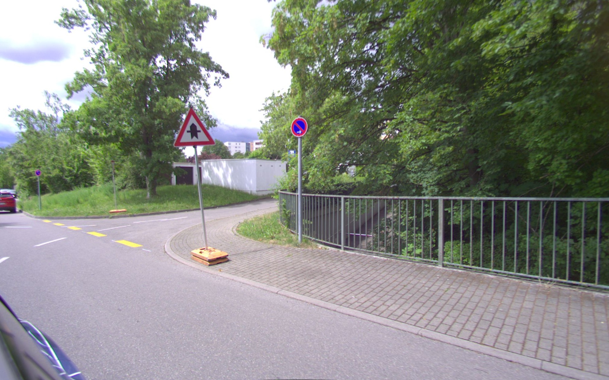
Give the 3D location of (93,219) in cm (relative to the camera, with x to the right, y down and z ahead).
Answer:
(-1075, 156, 1648)

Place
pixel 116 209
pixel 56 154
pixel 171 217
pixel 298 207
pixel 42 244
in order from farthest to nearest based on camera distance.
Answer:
pixel 56 154
pixel 116 209
pixel 171 217
pixel 42 244
pixel 298 207

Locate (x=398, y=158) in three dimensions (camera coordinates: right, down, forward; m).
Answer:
(2.83, -0.85, 9.10)

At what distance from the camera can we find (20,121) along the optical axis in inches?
2136

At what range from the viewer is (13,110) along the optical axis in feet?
184

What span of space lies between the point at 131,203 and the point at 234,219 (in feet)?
37.6

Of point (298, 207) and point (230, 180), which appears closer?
point (298, 207)

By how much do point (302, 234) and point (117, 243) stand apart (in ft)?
16.8

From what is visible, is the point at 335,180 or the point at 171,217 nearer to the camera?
the point at 335,180

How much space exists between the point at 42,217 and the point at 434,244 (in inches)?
833

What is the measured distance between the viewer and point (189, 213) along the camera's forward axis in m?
17.3

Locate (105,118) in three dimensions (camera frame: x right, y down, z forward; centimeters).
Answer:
(-1195, -419, 1944)

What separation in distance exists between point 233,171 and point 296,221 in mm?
18592

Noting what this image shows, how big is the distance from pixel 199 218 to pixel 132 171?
542 inches

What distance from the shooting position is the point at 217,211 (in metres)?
17.9

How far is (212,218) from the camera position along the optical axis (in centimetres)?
1401

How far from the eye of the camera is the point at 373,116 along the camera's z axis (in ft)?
29.3

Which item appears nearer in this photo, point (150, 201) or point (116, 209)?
point (116, 209)

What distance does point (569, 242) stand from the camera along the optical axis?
4.35 meters

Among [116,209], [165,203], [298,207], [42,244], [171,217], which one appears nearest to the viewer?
[298,207]

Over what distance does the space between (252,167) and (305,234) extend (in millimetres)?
17154

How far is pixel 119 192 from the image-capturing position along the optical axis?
22.1 meters

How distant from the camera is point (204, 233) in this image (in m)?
9.32
